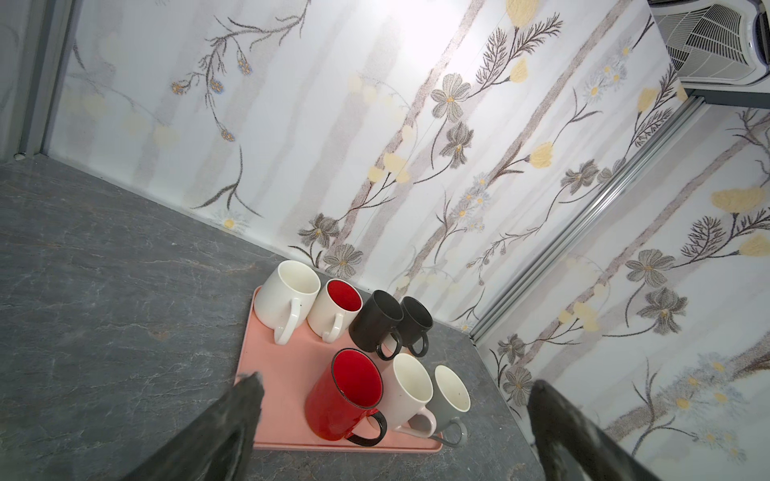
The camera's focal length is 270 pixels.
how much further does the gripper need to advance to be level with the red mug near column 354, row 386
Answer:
21.9 cm.
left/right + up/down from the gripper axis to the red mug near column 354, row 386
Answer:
Left: 5.9 cm, then down: 29.8 cm.
